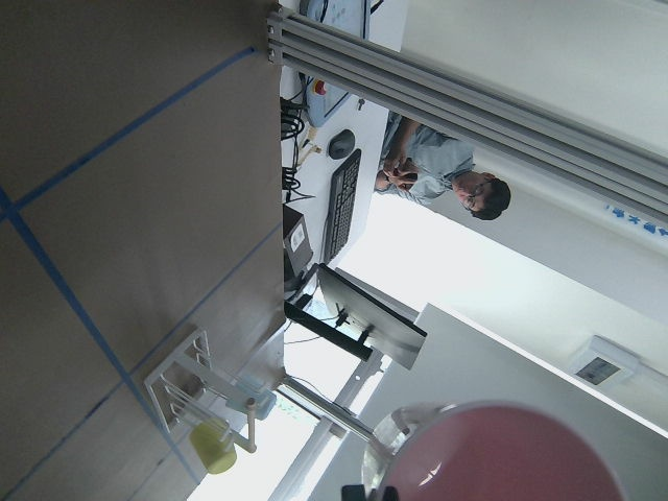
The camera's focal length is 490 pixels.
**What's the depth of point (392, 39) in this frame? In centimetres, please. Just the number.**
114.3

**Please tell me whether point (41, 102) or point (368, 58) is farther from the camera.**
point (368, 58)

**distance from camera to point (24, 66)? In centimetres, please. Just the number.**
37.4

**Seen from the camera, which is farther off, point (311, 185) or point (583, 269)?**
point (583, 269)

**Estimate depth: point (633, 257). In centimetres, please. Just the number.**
225.7

